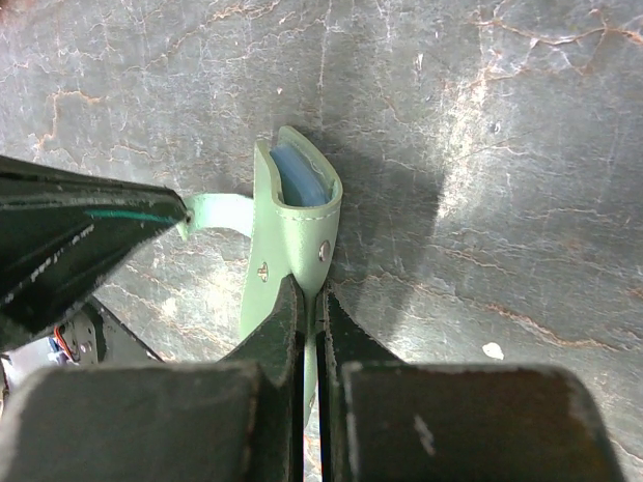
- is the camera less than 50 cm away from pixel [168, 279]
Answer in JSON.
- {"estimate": true}
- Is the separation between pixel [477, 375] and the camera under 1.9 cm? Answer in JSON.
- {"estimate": false}
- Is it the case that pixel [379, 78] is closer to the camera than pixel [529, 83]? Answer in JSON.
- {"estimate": false}
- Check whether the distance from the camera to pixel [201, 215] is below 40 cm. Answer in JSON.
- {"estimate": true}
